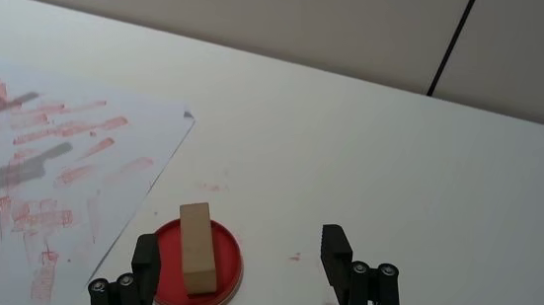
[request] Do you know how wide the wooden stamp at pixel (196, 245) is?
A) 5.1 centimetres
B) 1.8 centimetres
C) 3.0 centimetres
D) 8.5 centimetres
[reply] B
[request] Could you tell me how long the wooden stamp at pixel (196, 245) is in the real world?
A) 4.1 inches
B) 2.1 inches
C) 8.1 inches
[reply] B
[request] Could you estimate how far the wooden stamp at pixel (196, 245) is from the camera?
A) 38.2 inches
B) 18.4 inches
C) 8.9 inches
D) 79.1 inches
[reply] C
